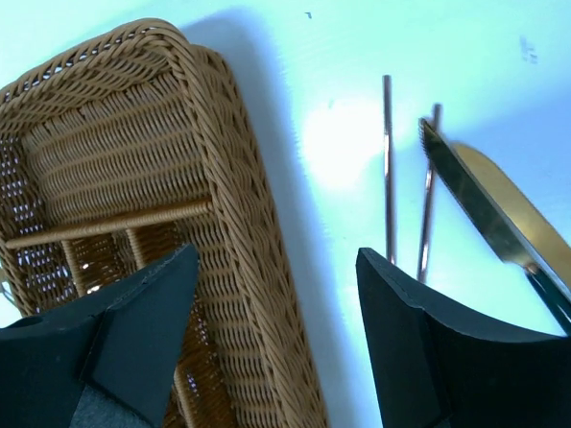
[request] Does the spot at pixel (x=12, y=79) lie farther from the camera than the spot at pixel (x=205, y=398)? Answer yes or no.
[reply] Yes
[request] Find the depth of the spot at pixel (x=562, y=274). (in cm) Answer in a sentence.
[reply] The picture puts the spot at pixel (x=562, y=274) at a depth of 22 centimeters.
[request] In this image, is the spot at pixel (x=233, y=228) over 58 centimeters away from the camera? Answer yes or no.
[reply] No
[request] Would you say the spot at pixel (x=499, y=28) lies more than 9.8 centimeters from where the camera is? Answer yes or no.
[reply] Yes
